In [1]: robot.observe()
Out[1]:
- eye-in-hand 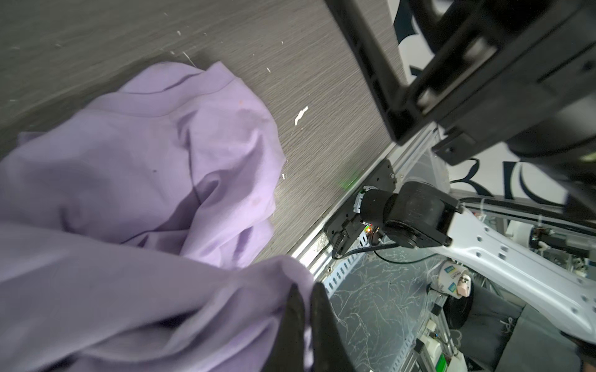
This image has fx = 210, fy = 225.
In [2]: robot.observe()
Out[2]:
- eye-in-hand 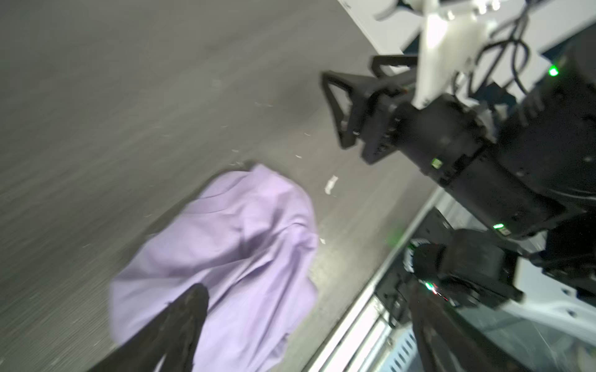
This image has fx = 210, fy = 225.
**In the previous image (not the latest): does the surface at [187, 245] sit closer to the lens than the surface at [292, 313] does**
no

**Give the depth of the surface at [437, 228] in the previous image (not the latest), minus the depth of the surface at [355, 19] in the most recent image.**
-20.5 centimetres

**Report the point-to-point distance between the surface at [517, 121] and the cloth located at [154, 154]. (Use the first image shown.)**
24.5 centimetres

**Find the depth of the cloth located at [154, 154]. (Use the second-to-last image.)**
19.0 centimetres

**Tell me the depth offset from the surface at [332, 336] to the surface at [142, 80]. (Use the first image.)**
12.9 centimetres

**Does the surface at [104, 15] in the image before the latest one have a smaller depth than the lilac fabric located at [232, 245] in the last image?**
yes

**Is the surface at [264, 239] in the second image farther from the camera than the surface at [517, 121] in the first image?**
yes

